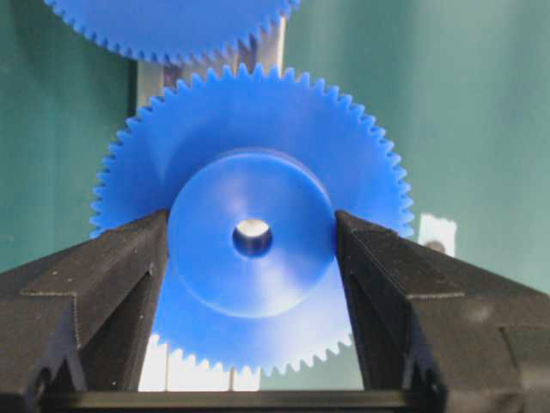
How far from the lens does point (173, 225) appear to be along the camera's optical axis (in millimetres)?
158

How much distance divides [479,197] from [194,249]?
0.469 feet

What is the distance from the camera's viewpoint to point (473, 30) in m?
0.24

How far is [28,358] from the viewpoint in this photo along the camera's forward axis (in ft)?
0.25

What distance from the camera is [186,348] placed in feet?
0.56

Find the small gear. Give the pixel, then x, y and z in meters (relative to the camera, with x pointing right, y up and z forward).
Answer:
(250, 216), at (-0.004, -0.004, 0.158)

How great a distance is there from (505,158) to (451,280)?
168mm

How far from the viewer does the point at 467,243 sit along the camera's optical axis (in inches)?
9.55

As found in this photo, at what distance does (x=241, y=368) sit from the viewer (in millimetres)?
174

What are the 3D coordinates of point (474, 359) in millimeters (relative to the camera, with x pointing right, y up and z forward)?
(29, -22, 75)

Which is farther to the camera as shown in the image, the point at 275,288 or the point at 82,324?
the point at 275,288

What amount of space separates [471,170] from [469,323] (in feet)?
0.57

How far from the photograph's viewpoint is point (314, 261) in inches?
6.31

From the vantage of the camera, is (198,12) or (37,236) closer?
(198,12)

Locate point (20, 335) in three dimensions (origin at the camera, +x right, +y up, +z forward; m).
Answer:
(-0.036, -0.020, 0.080)

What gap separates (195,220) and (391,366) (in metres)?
0.07

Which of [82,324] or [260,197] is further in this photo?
[260,197]

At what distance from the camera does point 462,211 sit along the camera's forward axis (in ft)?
0.80
